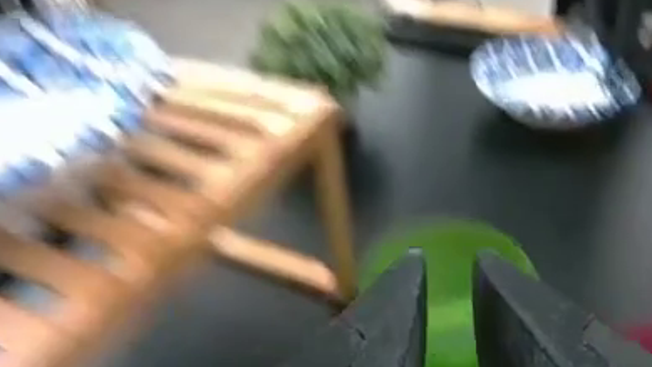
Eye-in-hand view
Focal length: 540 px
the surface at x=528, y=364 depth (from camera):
7.0 centimeters
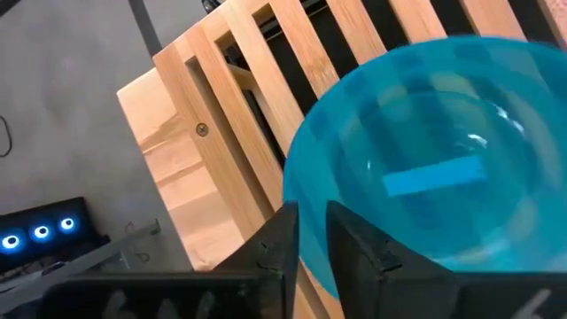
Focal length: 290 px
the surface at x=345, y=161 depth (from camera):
13.0 centimeters
